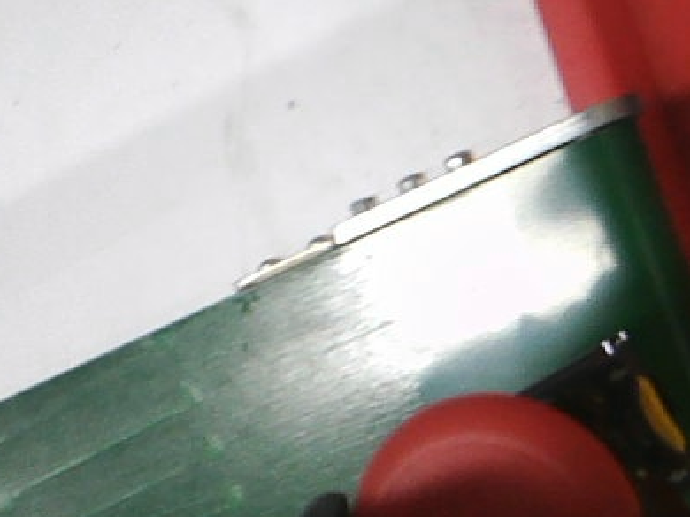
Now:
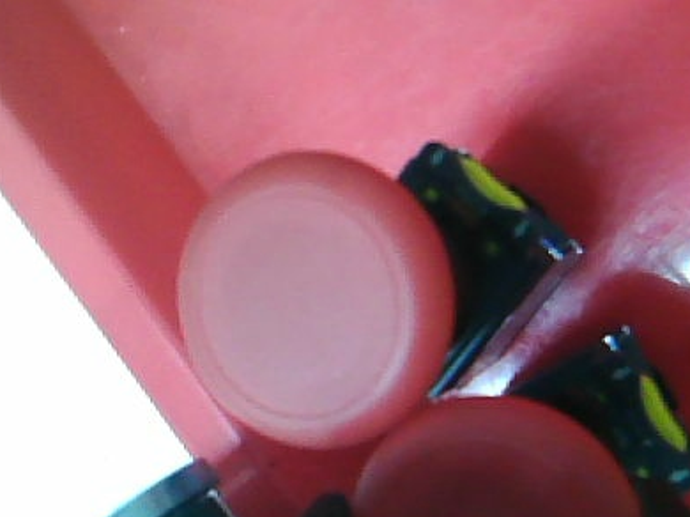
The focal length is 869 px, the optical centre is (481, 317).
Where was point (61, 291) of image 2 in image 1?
out of view
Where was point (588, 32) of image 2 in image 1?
out of view
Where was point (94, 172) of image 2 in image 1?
out of view
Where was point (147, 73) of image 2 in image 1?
out of view
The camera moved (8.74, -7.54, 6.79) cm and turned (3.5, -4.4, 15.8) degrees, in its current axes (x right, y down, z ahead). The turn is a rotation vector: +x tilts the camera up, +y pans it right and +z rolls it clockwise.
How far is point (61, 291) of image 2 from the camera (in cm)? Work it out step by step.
Match in image 1: out of view, so can't triangulate
Depth by eye ≈ 22.0 cm
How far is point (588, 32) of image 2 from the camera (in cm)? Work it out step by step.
Match in image 1: out of view, so can't triangulate
Depth by eye ≈ 17.1 cm
